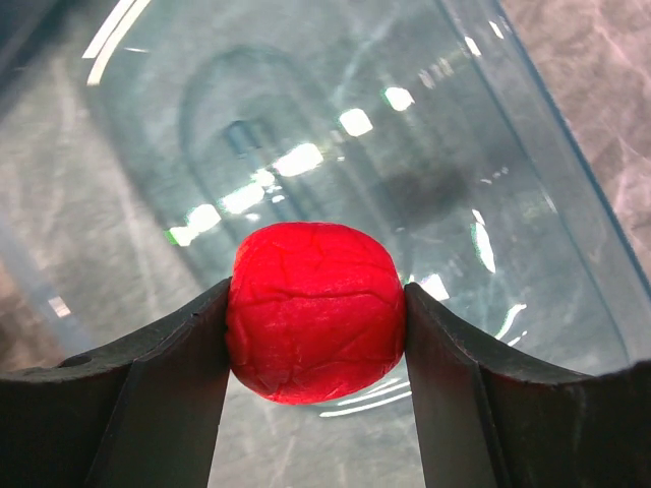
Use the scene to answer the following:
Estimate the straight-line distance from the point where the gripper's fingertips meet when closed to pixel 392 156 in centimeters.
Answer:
9.9

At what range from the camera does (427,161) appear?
21.0 cm

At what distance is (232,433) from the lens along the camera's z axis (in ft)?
1.014

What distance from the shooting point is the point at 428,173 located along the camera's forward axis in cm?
21.1

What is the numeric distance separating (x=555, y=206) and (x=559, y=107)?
0.157 feet

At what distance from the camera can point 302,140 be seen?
0.225 meters

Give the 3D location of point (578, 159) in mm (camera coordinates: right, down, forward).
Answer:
(118, -40, 190)

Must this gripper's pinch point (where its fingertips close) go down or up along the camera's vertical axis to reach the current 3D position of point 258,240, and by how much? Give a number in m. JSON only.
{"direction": "up", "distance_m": 0.019}

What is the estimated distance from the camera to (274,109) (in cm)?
22.4

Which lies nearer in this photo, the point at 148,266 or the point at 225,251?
the point at 225,251

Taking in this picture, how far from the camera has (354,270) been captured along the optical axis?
0.128 m

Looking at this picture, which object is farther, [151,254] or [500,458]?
[151,254]

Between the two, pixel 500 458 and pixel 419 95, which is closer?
pixel 500 458

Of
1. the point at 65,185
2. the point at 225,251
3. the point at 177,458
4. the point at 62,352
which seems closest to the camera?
the point at 177,458

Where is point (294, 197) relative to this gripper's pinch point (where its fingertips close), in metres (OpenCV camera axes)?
(-0.018, -0.045, 0.087)

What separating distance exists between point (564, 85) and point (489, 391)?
17.4 cm

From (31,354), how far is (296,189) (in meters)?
0.302

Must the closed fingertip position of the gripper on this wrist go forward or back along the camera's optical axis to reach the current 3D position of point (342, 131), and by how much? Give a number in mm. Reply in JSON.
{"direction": "forward", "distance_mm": 68}

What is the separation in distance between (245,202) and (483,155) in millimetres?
139

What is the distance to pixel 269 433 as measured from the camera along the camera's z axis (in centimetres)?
29.8

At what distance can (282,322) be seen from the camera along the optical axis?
0.120m

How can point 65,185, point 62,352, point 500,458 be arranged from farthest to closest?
point 62,352
point 65,185
point 500,458

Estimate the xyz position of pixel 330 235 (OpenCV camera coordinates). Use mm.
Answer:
(-1, -2, 137)

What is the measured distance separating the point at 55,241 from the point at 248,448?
0.218 meters

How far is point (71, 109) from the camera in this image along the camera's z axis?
0.262 metres

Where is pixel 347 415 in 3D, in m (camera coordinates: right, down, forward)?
(0.010, 0.119, 0.273)

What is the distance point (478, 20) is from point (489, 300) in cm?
14.3
